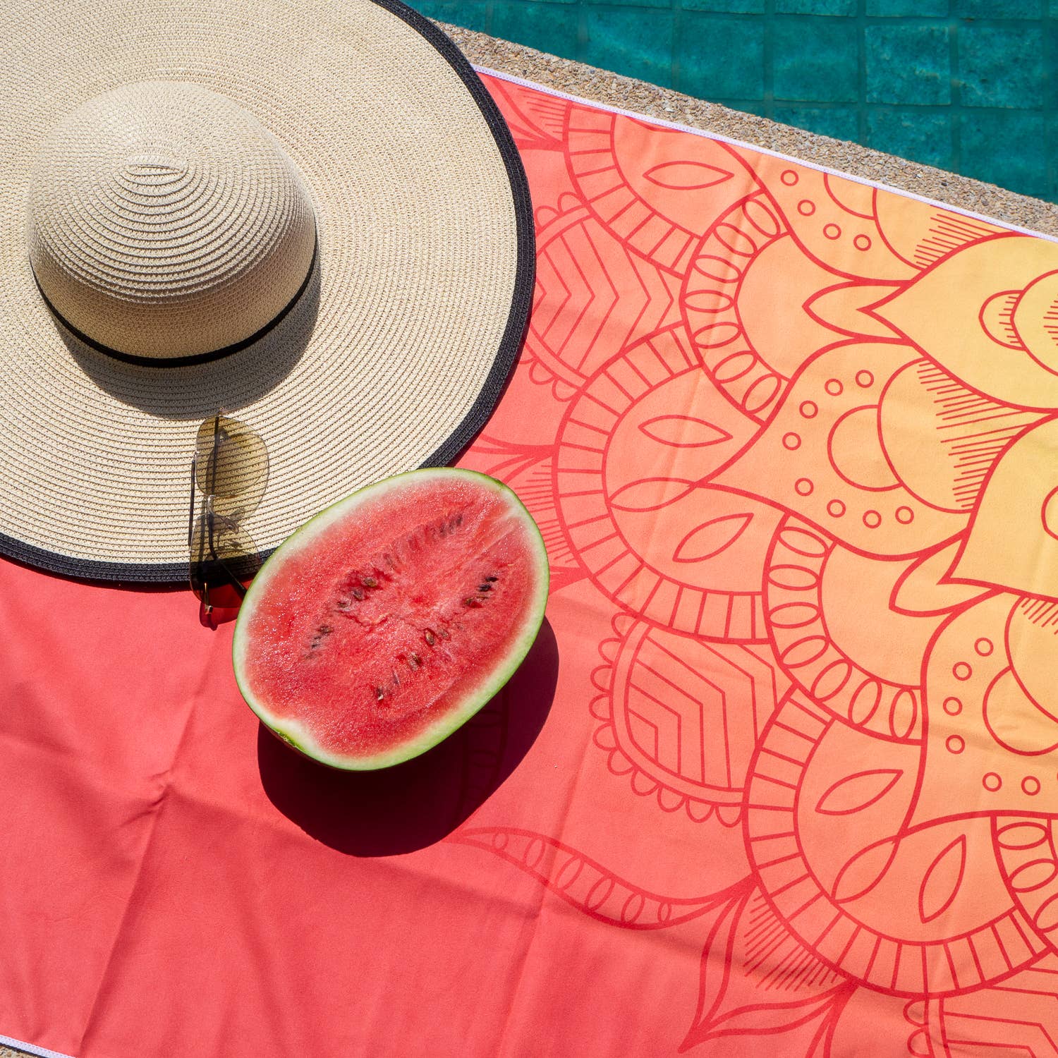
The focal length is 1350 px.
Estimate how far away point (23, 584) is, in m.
0.956
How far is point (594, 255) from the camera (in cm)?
104.1
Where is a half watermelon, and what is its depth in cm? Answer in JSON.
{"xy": [391, 616], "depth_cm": 91.6}
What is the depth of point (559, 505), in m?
1.005
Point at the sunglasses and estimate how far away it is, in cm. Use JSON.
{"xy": [223, 510], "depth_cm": 93.1}
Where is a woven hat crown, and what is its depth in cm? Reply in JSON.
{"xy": [167, 221], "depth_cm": 87.3}
